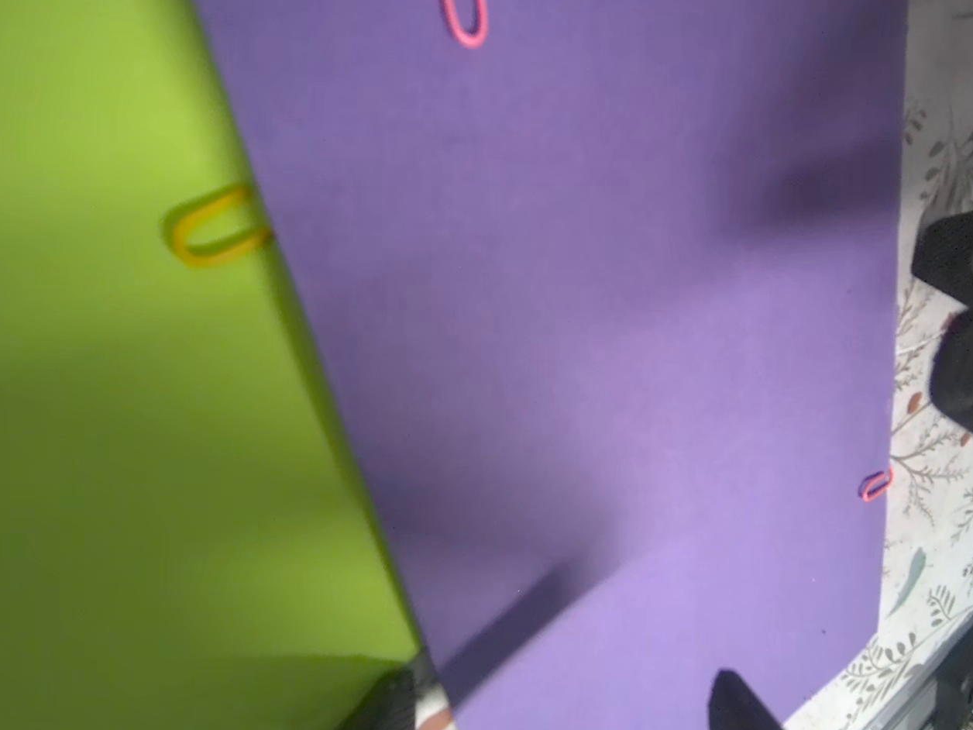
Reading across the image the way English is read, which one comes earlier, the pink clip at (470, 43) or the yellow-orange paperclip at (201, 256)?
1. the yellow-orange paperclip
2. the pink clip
1
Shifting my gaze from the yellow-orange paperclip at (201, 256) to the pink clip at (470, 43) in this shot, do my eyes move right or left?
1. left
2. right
2
